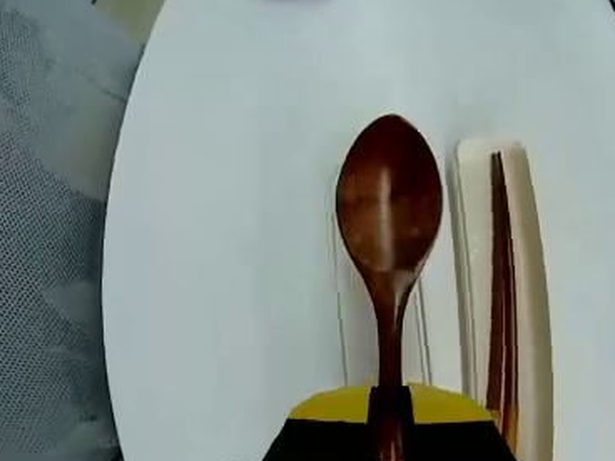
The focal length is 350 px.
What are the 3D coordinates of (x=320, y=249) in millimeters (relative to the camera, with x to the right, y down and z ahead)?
(8, 12, 229)

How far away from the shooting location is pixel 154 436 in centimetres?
21.4

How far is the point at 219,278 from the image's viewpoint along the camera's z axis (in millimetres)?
236

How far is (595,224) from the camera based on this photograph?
198 mm

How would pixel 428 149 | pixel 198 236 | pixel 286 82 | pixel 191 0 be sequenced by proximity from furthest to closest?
1. pixel 191 0
2. pixel 286 82
3. pixel 198 236
4. pixel 428 149

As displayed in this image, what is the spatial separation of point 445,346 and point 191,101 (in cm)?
27.7

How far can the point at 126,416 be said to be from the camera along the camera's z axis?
0.221 meters

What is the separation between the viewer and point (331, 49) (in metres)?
0.277

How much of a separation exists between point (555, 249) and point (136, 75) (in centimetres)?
41.1

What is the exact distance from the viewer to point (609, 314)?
0.179m

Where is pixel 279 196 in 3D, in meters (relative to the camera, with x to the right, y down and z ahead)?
(-0.019, -0.024, 0.244)

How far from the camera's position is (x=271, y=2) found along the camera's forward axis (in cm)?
31.0

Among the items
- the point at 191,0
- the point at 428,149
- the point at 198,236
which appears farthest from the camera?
the point at 191,0

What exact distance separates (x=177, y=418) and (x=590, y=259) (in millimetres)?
318

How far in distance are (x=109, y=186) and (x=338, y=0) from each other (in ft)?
0.901

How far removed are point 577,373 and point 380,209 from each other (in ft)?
0.623

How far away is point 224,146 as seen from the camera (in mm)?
265

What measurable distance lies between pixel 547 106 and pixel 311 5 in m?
0.240

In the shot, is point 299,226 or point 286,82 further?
point 286,82

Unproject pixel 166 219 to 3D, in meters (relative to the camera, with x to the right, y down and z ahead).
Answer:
(-0.109, -0.008, 0.256)

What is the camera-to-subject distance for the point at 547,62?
243 mm

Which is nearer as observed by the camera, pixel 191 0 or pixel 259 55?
pixel 259 55

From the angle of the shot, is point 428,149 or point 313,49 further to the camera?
point 313,49
